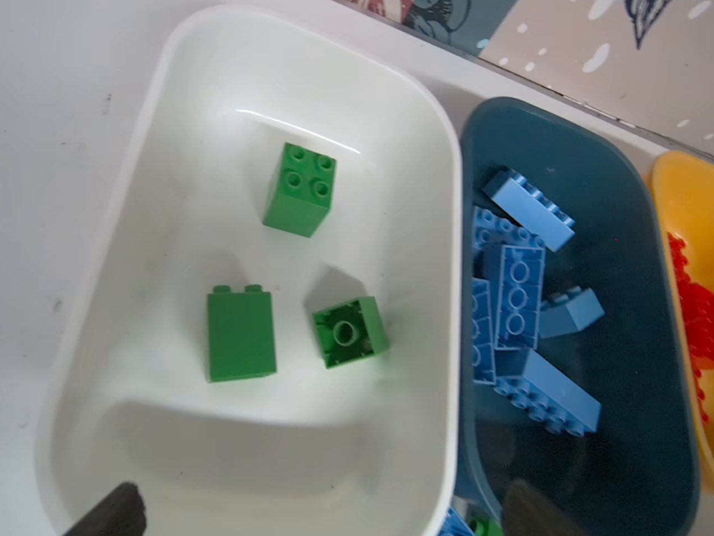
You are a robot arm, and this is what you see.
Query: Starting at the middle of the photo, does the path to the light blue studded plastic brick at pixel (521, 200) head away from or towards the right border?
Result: Towards.
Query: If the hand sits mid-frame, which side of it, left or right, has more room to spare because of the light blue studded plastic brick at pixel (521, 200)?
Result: Left.
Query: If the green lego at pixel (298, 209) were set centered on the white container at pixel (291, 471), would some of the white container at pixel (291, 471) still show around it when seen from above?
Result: Yes.
